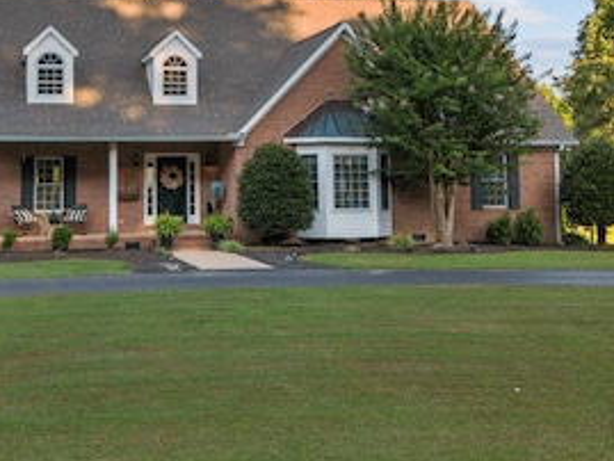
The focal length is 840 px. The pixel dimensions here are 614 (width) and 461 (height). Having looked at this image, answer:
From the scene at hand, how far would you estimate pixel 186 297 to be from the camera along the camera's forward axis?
1192cm

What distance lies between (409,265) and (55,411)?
451 inches

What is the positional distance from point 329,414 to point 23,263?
12.1m

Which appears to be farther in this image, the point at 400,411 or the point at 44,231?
the point at 44,231

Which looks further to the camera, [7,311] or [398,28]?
[398,28]

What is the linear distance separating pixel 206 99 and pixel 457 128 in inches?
292

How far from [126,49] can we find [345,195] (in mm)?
8410

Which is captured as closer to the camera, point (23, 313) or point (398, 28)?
point (23, 313)

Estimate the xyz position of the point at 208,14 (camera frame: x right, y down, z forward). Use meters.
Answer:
(-3.24, -7.12, 26.96)

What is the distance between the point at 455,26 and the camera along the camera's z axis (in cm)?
2123

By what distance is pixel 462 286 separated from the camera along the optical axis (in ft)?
45.4

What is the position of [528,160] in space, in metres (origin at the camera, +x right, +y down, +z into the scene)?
(6.37, -2.10, 25.23)

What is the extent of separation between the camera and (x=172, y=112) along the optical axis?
76.9ft

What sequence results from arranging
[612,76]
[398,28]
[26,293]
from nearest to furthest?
[26,293] → [398,28] → [612,76]

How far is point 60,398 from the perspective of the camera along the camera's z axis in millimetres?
6863

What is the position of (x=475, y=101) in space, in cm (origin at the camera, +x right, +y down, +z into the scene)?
(406, -317, 2071)

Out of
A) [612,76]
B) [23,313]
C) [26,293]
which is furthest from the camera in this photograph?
[612,76]

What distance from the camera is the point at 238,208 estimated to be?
2192cm

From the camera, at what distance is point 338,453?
5889 mm

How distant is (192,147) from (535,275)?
1153 cm

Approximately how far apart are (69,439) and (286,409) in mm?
1691

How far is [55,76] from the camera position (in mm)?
23107

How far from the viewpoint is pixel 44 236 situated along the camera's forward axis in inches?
862
